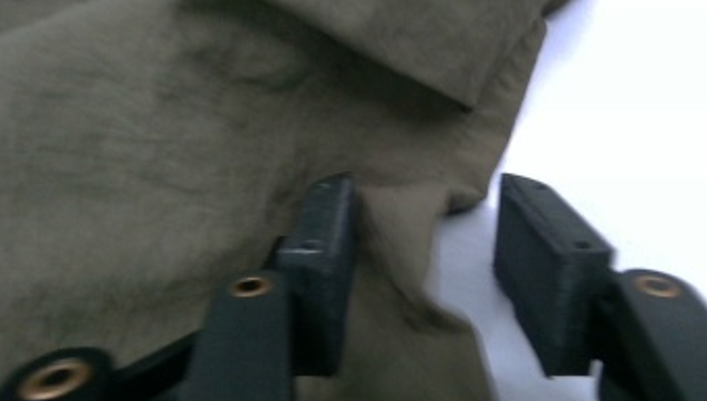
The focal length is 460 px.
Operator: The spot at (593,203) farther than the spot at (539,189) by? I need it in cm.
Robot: about 3.4 cm
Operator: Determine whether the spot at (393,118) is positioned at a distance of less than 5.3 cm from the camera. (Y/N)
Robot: N
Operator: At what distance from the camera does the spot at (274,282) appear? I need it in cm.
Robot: about 7.1 cm
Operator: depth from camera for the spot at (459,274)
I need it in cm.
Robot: about 11.2 cm
